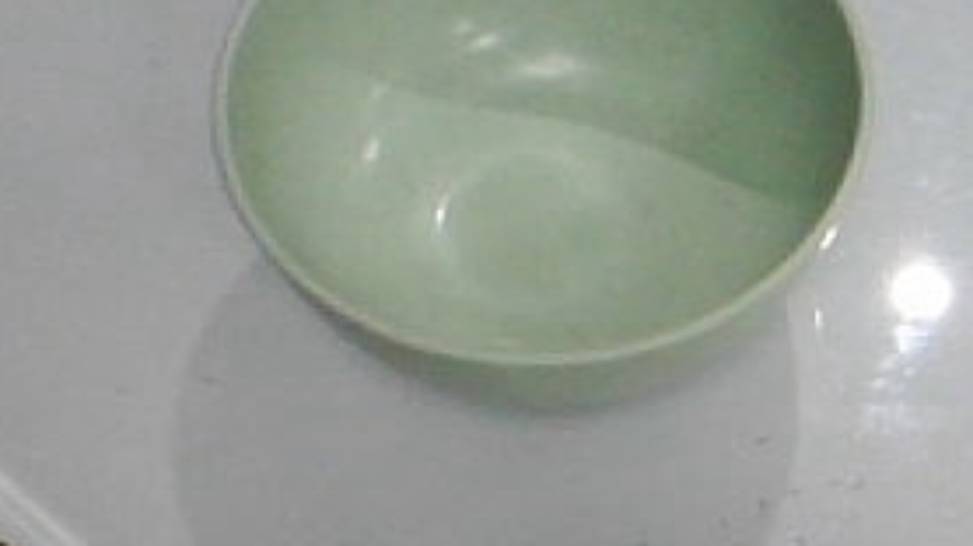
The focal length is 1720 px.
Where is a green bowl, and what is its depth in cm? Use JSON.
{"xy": [540, 99], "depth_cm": 40.7}
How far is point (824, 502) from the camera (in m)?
0.37
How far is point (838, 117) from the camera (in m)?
0.36
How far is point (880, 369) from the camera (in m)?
0.39
